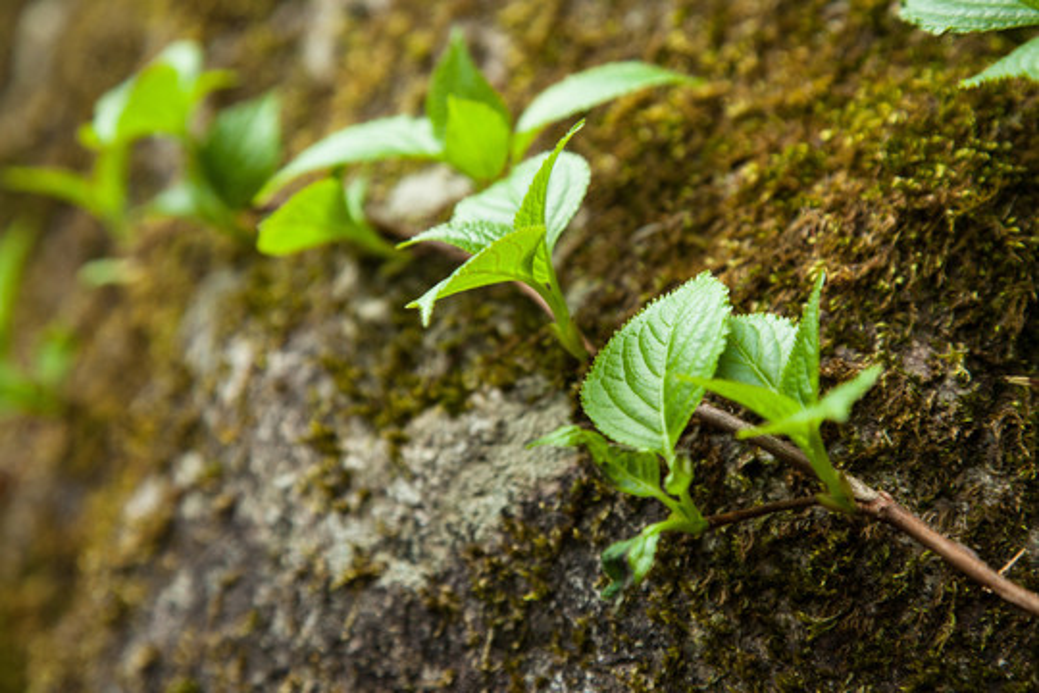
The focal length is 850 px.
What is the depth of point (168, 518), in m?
0.204
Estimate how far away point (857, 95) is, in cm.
16.3
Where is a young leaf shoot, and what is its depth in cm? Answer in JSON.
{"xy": [649, 412], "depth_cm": 12.7}
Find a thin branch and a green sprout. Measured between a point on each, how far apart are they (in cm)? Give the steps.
Thin branch: at (759, 511), depth ≈ 12.8 cm
Green sprout: at (435, 139), depth ≈ 17.1 cm
Offset in the image plane ≈ 8.5 cm
Depth offset = 17.1 - 12.8 = 4.3 cm
Straight-line distance = sqrt(offset in the image plane^2 + depth offset^2) = sqrt(8.5^2 + 4.3^2) = 9.5 cm
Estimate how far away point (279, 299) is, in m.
0.207
